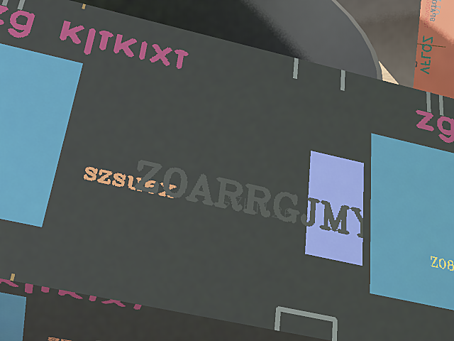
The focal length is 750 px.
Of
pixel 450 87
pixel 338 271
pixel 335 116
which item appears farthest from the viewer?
pixel 450 87

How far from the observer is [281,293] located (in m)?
0.196

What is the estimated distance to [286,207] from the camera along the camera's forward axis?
208 millimetres

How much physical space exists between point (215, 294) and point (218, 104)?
5.8cm

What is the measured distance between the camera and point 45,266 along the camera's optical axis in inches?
7.19

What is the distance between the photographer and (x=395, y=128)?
0.232 m

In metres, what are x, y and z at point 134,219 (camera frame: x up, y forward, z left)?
(-0.013, 0.195, 0.024)

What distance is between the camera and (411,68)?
0.830m

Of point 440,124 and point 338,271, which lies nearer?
point 338,271

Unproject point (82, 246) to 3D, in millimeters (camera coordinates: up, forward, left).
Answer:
(-19, 187, 36)

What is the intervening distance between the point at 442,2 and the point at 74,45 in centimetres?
30.2

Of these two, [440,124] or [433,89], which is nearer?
[440,124]

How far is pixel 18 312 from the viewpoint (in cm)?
20.0

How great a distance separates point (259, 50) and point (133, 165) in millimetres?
59

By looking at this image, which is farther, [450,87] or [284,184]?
[450,87]

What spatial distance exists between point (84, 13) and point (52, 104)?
3.4cm

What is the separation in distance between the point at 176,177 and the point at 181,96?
0.087 feet

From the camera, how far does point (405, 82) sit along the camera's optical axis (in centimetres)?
84.0

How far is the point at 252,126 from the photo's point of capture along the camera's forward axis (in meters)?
0.218

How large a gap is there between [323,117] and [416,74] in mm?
271

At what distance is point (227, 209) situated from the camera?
0.666 feet

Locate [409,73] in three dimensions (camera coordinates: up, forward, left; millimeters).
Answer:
(108, 834, -204)

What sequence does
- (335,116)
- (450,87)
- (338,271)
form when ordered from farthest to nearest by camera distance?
(450,87)
(335,116)
(338,271)
